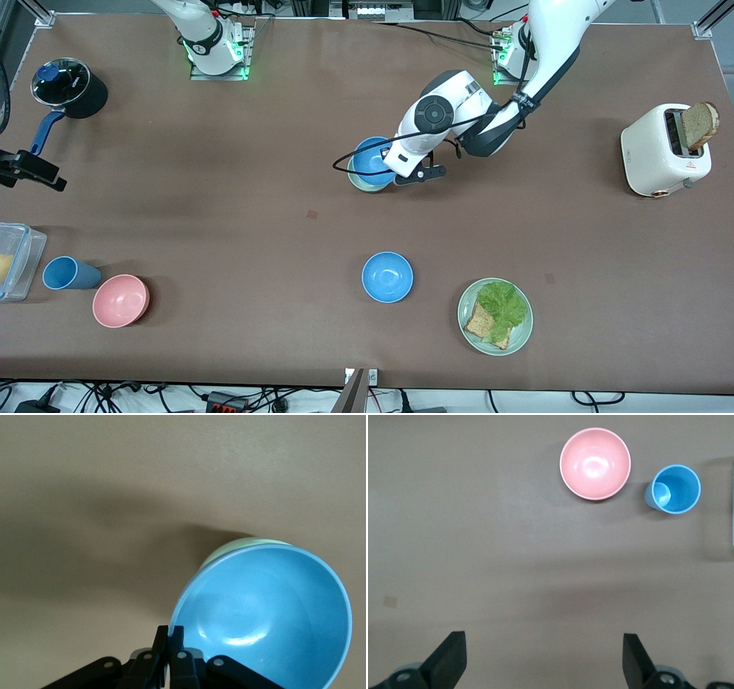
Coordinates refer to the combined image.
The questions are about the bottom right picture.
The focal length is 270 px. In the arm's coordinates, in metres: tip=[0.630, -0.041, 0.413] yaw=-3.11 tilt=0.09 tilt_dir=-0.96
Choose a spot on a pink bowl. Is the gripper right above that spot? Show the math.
Pink bowl: pixel (594, 463)
Spot straight below the gripper: (567, 561)
Error right in the picture ~ 0.058 m
Error up in the picture ~ 0.203 m
Picture right, in the arm's axes = (cos(yaw), sin(yaw)) = (cos(-3.11), sin(-3.11)) = (-1.000, -0.032)
Picture up, in the arm's axes = (-sin(yaw), cos(yaw)) = (0.032, -1.000)
Move = error right * picture right + error up * picture up = 0.058 * (-1.000, -0.032) + 0.203 * (0.032, -1.000) = (-0.052, -0.205) m
Target = tip + move = (0.630, -0.041) + (-0.052, -0.205) = (0.578, -0.246) m
Distance to move = sqrt((-0.052)**2 + (-0.205)**2) = 0.211 m
Lined up (within 0.02 m)? 0.211 >= 0.02, so no
